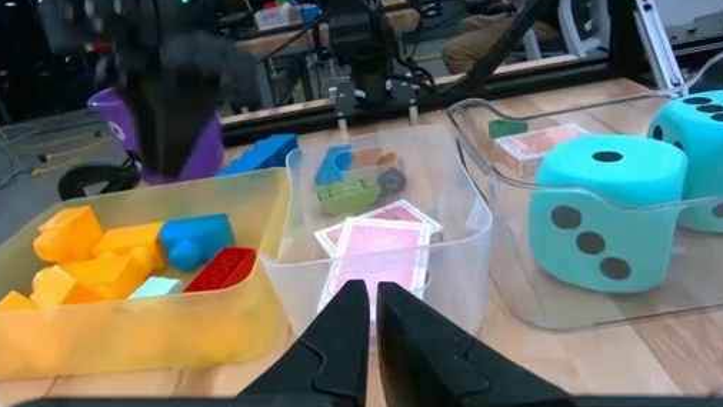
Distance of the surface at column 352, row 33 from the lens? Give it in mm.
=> 645 millimetres
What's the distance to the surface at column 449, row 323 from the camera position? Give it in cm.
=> 8.2 centimetres
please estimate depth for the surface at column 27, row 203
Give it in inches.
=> 125.5 inches
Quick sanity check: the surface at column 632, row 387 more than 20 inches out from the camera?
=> no
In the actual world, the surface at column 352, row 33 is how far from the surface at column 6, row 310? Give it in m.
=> 0.516 metres
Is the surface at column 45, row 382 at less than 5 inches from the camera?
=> no
